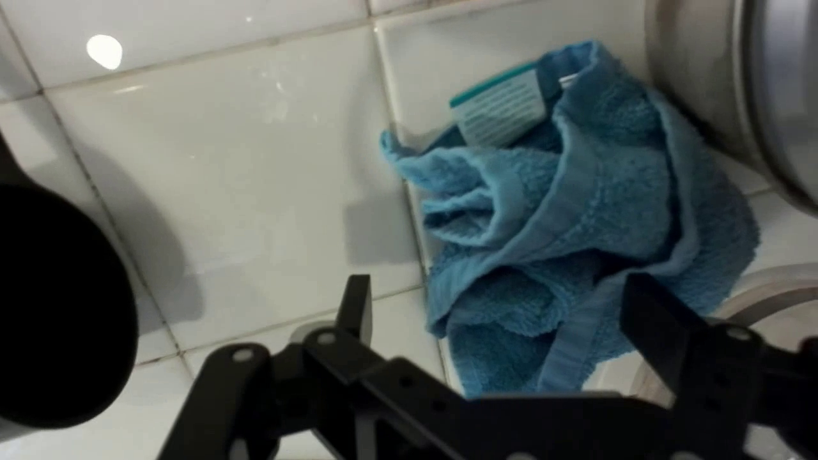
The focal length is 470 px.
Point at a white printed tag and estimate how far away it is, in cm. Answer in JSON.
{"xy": [502, 105], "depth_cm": 17.5}
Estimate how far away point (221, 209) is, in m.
0.18
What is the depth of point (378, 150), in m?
0.18
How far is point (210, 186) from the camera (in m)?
0.18
